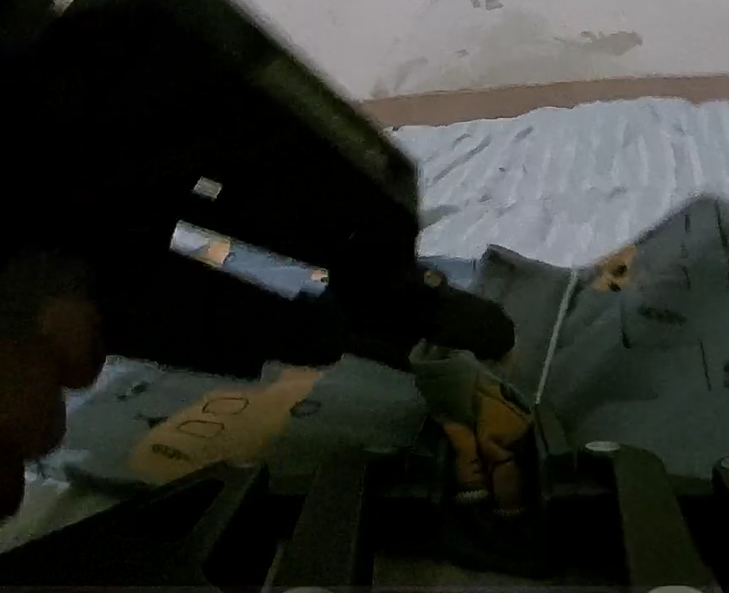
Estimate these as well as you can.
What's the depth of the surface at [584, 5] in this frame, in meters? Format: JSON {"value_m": 1.25}
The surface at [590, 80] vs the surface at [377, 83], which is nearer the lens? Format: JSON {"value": "surface at [590, 80]"}
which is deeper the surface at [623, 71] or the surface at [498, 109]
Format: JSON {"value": "surface at [623, 71]"}
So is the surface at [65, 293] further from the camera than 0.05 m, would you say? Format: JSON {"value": true}
